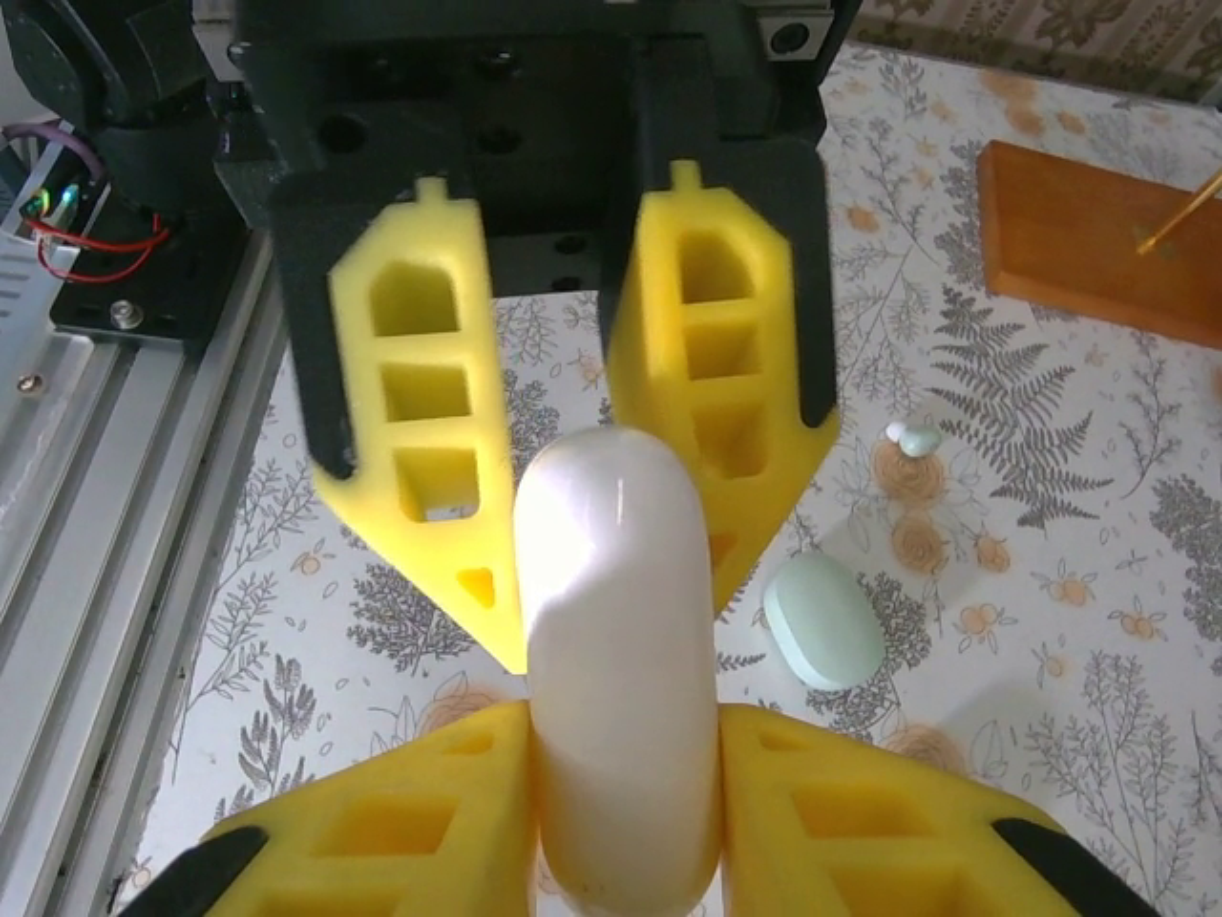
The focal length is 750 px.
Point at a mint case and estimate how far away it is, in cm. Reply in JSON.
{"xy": [825, 619], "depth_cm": 31.7}
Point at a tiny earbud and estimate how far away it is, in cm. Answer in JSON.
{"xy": [915, 440], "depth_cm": 38.3}
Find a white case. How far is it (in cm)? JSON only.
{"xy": [615, 669], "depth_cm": 7.8}
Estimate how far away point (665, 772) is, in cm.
7.8
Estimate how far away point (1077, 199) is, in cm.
48.3
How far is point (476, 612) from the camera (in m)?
0.096
